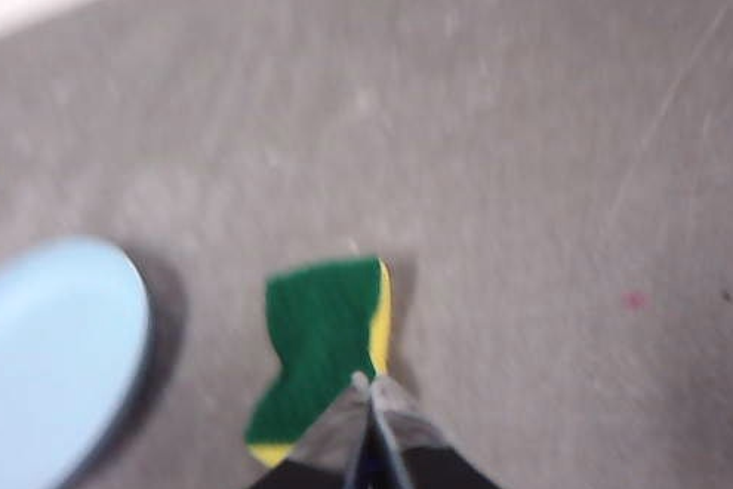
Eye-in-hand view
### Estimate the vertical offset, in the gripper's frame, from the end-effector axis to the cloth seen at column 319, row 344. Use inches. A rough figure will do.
down: 3 inches

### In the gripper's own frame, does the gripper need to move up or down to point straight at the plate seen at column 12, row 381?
down

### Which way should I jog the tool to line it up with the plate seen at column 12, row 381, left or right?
left

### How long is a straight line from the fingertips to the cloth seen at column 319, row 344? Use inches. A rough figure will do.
roughly 8 inches

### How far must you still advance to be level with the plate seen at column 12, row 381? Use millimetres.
roughly 269 millimetres

